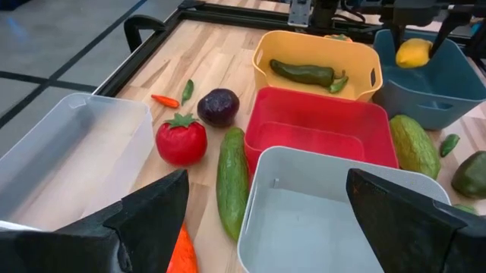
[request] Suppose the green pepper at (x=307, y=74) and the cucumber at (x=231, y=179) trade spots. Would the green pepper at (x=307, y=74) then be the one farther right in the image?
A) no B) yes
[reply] A
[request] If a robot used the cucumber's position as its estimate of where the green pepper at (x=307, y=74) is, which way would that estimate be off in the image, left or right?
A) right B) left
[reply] B
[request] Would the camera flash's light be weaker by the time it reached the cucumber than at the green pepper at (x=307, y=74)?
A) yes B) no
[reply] B
